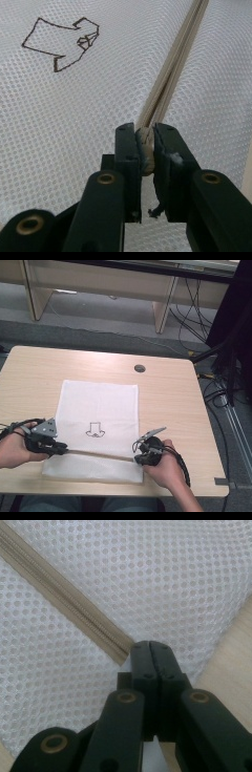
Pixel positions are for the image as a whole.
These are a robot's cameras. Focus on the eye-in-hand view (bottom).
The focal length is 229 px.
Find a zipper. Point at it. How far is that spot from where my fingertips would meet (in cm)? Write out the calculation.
Where the fingertips would meet: at (145, 659), depth: about 11.2 cm
Zipper: at (47, 583), depth: about 10.6 cm
Ahead = object depth - fingertip depth = 10.6 - 11.2 = -0.6 cm
Right of the fingertips: about -4.6 cm
Down from the fingertips: about -3.6 cm
Straight-line distance = sqrt(ahead^2 + right^2 + down^2) = sqrt((-0.6)^2 + (-4.6)^2 + (-3.6)^2) = 5.9 cm
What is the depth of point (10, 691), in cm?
9.6
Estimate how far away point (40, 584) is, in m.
0.107
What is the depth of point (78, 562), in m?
0.105
